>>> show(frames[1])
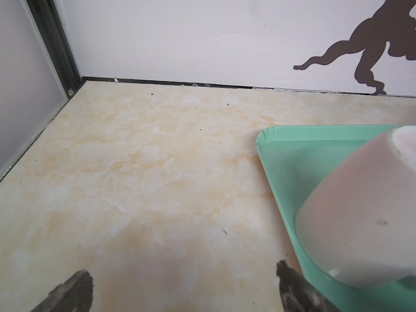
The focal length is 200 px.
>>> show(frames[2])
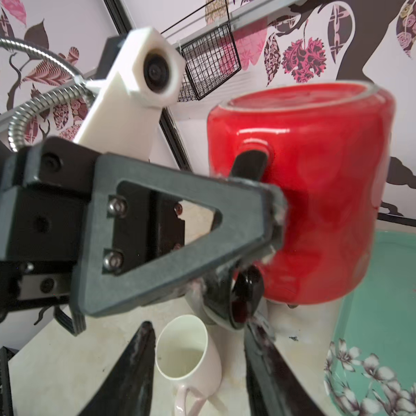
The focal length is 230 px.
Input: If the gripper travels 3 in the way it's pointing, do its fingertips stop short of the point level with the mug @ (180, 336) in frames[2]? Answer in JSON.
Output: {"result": true}
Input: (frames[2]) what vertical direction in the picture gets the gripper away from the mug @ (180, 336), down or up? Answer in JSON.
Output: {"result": "up"}
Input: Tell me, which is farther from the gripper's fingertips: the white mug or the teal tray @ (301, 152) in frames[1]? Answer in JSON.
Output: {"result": "teal tray"}
